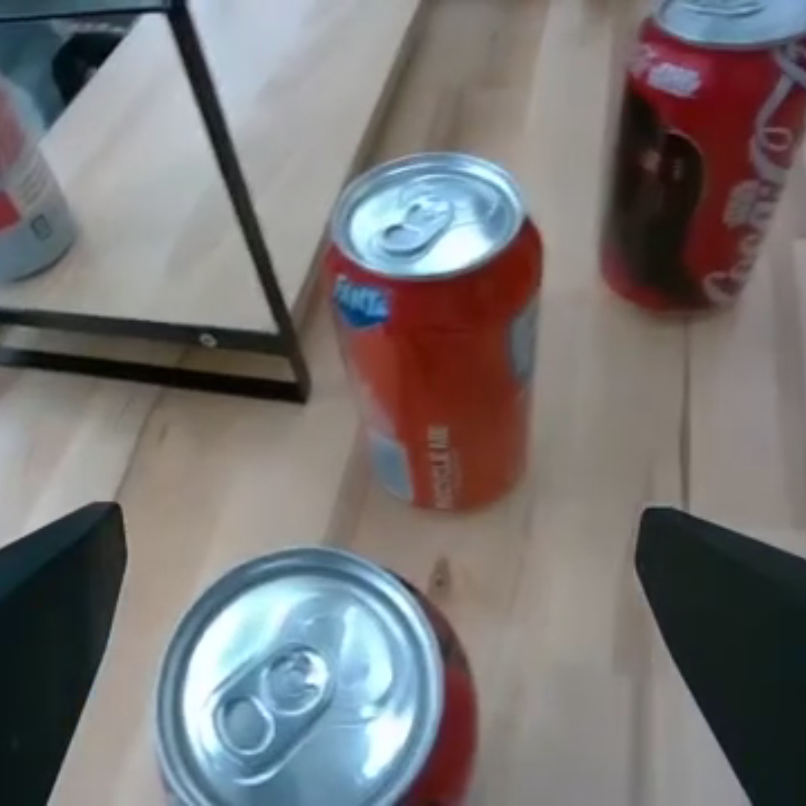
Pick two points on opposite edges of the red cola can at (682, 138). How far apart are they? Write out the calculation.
True size ≈ 6.1 cm
Opposite edges: (618, 121), (788, 168)
Size in pixels = √((788 − 618)² + (168 − 121)²) = 176 px
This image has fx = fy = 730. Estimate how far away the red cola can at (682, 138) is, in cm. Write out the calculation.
Distance from the camera = focal length × true size / size in pixels = 730 × 6.1 / 176 = 25.3 cm
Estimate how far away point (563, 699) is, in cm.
23.6
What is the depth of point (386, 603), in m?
0.14
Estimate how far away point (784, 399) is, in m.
0.28
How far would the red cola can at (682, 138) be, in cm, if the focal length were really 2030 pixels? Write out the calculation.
Distance from the camera = focal length × true size / size in pixels = 2030 × 6.1 / 176 = 70.4 cm
